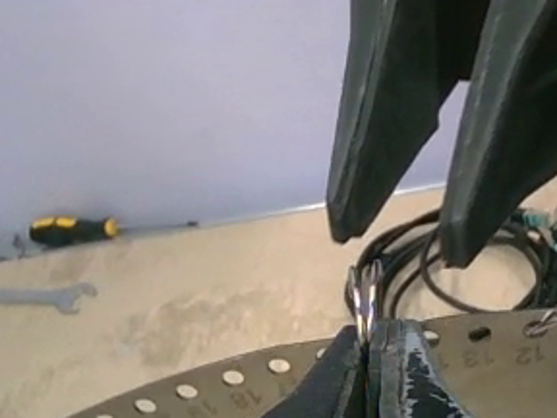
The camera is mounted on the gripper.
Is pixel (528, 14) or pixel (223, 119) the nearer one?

Comparing pixel (528, 14) and pixel (223, 119), the smaller distance from the camera belongs to pixel (528, 14).

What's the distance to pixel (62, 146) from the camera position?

Seen from the camera, pixel (62, 146) lies at a depth of 90.7 cm.

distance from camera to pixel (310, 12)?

The image puts pixel (310, 12) at a depth of 74.9 cm.

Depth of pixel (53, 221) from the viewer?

The camera is separated from pixel (53, 221) by 95.7 cm.

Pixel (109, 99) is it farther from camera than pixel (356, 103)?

yes

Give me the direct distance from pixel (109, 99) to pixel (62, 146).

The real-world distance between pixel (109, 99) and pixel (62, 146) is approximately 8.7 cm.

